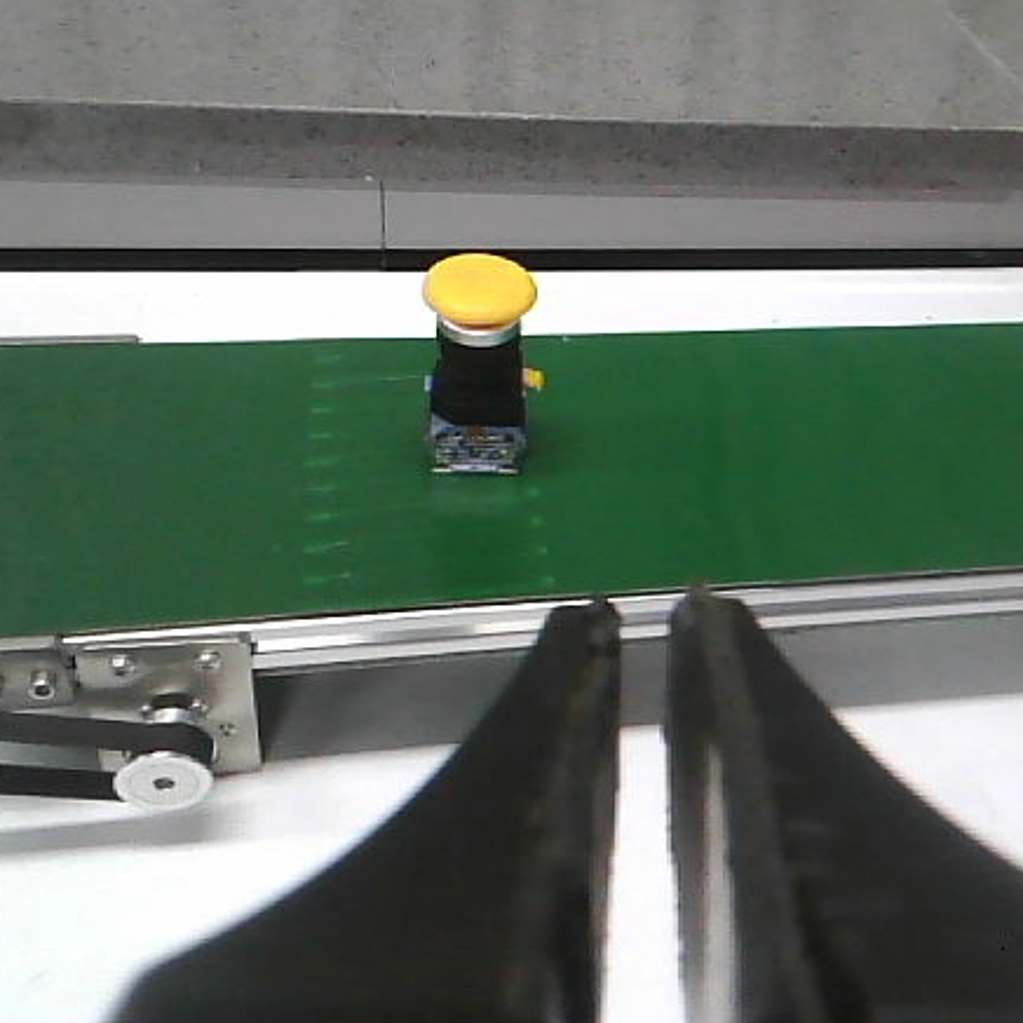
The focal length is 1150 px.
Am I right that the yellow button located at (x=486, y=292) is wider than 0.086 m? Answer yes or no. No
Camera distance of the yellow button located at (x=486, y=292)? The yellow button located at (x=486, y=292) sits about 386 mm away.
